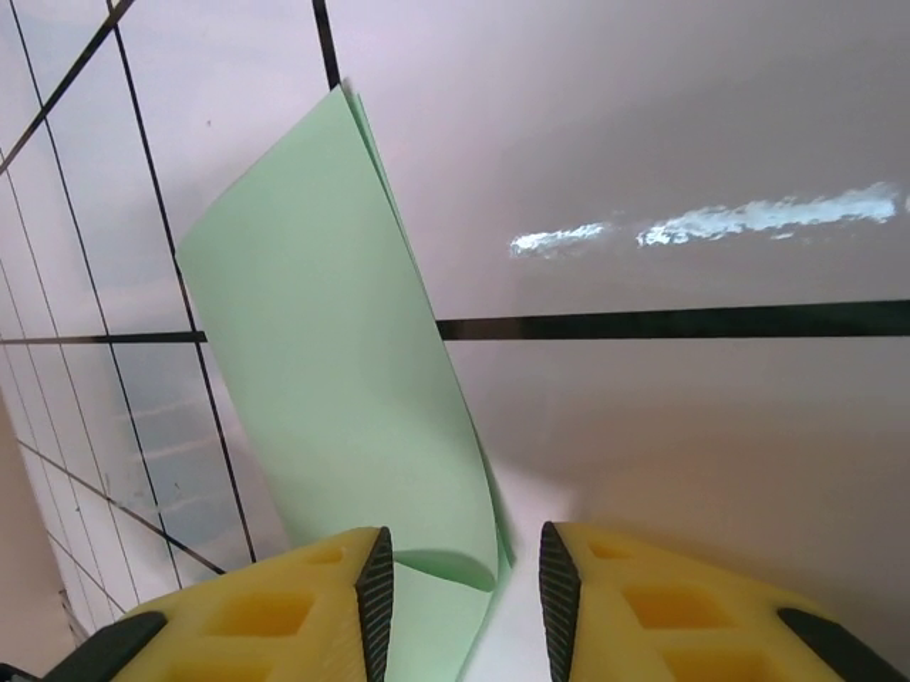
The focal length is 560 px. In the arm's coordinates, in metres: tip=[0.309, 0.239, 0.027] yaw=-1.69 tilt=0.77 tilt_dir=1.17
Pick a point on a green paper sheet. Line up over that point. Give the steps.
Green paper sheet: pixel (299, 269)
Going straight down, the gripper lands at: (524, 514)
Gap right in the picture ≈ -0.064 m
Gap up in the picture ≈ 0.042 m
Picture right, in the arm's axes = (cos(yaw), sin(yaw)) = (cos(-1.69), sin(-1.69)) = (-0.119, -0.993)
Picture up, in the arm's axes = (-sin(yaw), cos(yaw)) = (0.993, -0.119)
Move = gap right * picture right + gap up * picture up = -0.064 * (-0.119, -0.993) + 0.042 * (0.993, -0.119) = (0.049, 0.059) m
Goal = tip + move = (0.309, 0.239) + (0.049, 0.059) = (0.358, 0.298) m
Length of the move = sqrt(0.049^2 + 0.059^2) = 0.077 m
Already lined up (within 0.02 m)? 0.077 >= 0.02, so no
